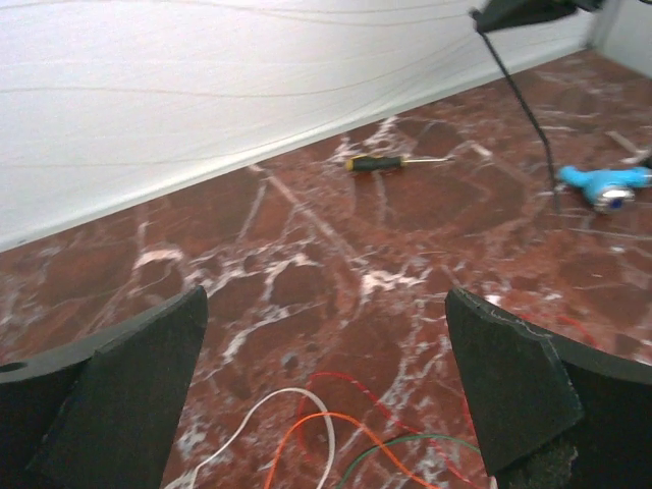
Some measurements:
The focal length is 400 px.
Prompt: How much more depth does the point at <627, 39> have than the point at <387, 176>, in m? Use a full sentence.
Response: Behind the point at <387, 176>, at a greater camera distance, sits the point at <627, 39>, by 0.165 m.

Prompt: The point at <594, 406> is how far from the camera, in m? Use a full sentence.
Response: The distance from the camera to the point at <594, 406> comes out to 0.068 m.

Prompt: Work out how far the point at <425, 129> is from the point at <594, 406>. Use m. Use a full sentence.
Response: Measured point to point, the point at <425, 129> and the point at <594, 406> are 0.630 m apart.

